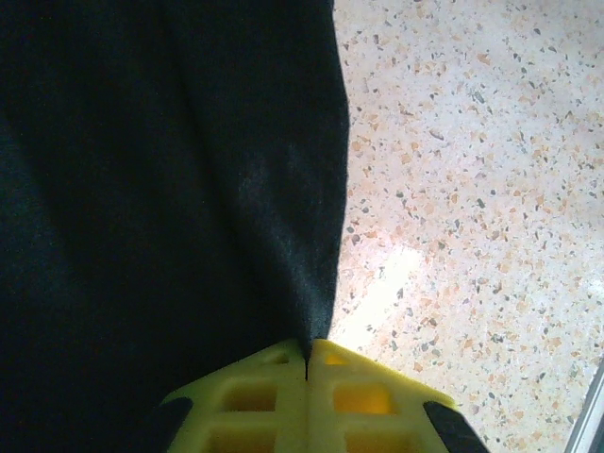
the point at <91, 324> depth (from camera) (cm): 8.8
the point at <343, 219> depth (from camera) (cm): 11.6
the point at <83, 298> depth (from camera) (cm): 8.8
the point at <559, 69> depth (from camera) (cm): 15.2
the point at <61, 335> depth (from camera) (cm): 8.6
the point at <133, 47> depth (from camera) (cm): 9.8
